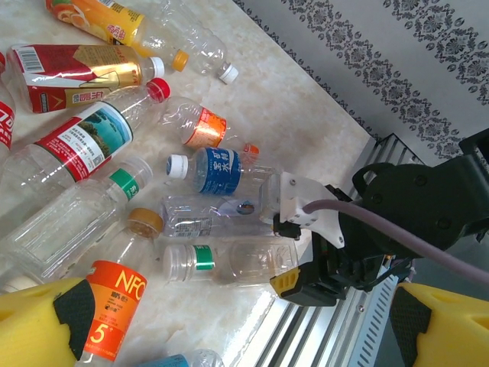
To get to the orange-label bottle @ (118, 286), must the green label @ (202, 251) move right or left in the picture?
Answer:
left
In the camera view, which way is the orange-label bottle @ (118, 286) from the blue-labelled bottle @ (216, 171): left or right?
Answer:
left
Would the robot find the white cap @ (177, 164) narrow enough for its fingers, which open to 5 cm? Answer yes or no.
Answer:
Yes
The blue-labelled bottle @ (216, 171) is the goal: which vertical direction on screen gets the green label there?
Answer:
up
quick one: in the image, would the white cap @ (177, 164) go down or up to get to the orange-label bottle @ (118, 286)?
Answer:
down
